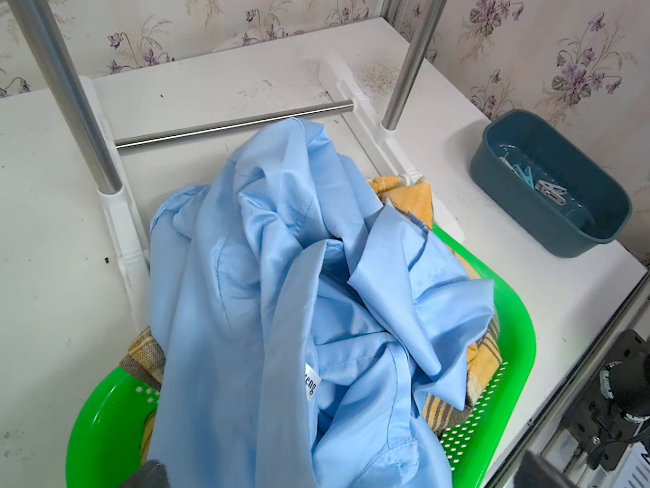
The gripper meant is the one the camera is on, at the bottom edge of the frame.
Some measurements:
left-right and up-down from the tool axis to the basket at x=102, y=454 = 17.2 cm left, 13.3 cm down
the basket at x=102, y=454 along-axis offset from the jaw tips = 11.0 cm
